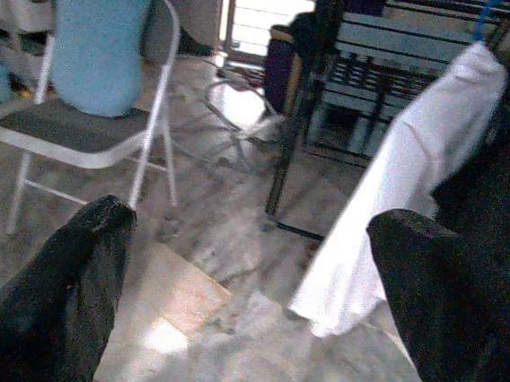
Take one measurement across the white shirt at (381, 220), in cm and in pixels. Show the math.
Actual size ≈ 70.5 cm
Endpoints: (313, 335), (486, 47)
Apparent size = √((486 - 313)² + (335 - 47)²) = 336 px
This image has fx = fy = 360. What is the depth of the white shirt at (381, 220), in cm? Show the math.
Depth = focal length · actual size / apparent size = 360 · 70.5 / 336 = 75.5 cm
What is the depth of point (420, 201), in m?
0.76
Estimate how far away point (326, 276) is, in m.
0.77
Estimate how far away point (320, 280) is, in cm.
78.5
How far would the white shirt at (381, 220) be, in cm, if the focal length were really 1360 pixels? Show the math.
Depth = focal length · actual size / apparent size = 1360 · 70.5 / 336 = 285.4 cm
